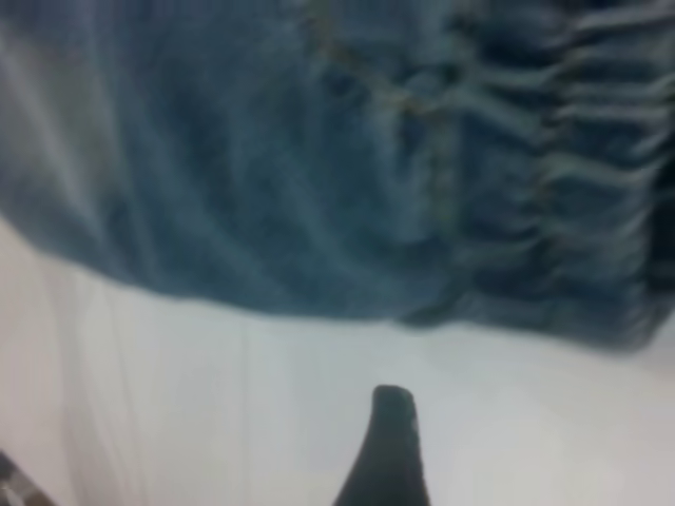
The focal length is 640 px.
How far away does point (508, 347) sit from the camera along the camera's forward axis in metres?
0.179

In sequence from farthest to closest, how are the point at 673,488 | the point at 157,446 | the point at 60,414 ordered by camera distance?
the point at 60,414
the point at 157,446
the point at 673,488

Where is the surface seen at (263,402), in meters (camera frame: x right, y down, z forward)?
(-0.030, 0.063, 0.284)

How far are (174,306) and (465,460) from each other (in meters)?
0.171

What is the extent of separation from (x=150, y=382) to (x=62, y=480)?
0.956 ft

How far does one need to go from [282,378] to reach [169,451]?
0.497 ft

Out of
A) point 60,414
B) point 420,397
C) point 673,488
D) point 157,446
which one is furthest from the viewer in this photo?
point 60,414

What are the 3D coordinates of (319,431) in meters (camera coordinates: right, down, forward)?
(-0.005, 0.070, 0.259)

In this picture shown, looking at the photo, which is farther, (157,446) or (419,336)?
(157,446)

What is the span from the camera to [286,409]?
27.2 centimetres

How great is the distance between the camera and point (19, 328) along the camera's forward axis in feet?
1.794

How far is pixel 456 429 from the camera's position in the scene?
0.202m

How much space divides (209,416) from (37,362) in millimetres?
276

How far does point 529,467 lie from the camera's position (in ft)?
0.609

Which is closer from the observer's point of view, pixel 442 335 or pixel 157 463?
pixel 442 335

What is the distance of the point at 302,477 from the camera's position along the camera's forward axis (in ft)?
0.912

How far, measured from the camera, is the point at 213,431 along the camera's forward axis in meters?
0.330

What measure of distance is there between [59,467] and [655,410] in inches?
22.17

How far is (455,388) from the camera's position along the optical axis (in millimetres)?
197

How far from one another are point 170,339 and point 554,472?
213 mm

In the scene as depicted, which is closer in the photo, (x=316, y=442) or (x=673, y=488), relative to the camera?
(x=673, y=488)

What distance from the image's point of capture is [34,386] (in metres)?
0.567

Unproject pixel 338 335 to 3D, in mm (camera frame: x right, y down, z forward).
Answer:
(2, 28, 230)
